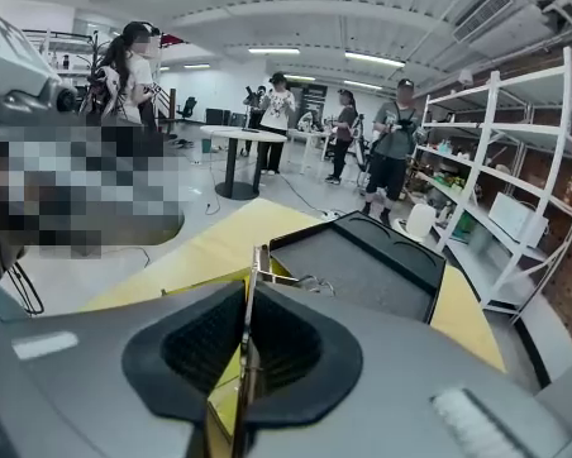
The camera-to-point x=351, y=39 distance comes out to 33.2 feet.
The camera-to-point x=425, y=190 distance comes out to 40.2 feet.
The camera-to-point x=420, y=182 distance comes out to 40.6 feet.
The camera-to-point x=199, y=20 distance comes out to 25.1 feet.
